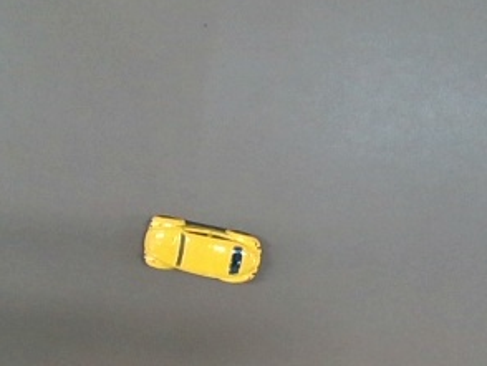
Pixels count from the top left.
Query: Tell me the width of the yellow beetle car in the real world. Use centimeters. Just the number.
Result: 4.4
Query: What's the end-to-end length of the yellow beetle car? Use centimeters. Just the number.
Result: 10.5
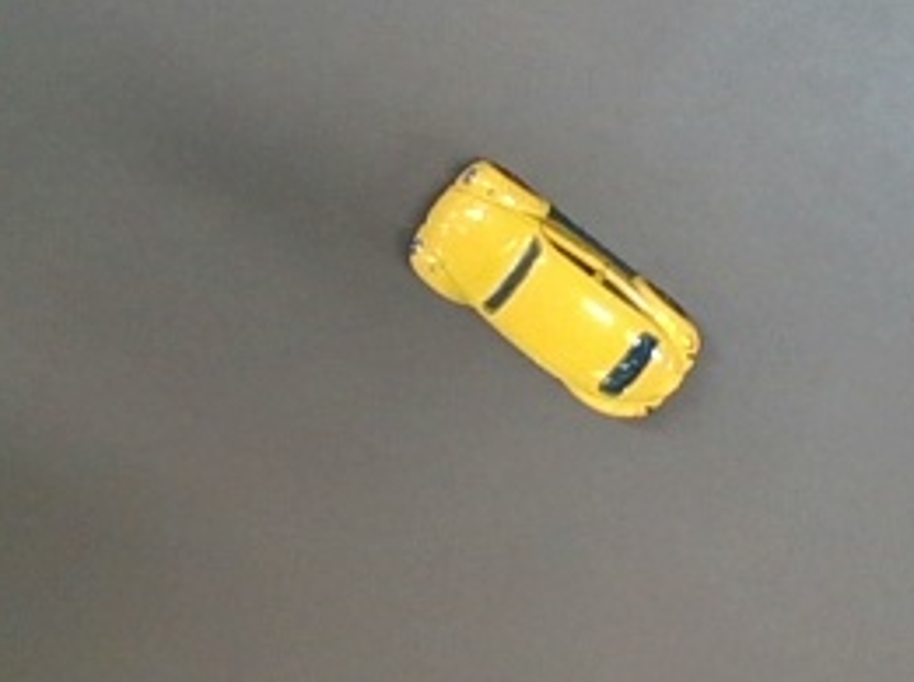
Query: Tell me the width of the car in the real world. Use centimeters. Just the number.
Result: 4.3
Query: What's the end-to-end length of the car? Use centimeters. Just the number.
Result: 10.2
